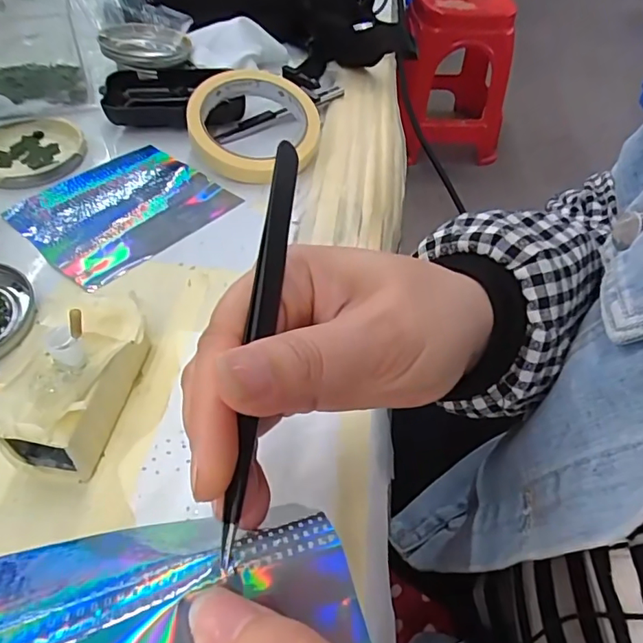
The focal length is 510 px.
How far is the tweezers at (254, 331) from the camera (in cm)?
15.4
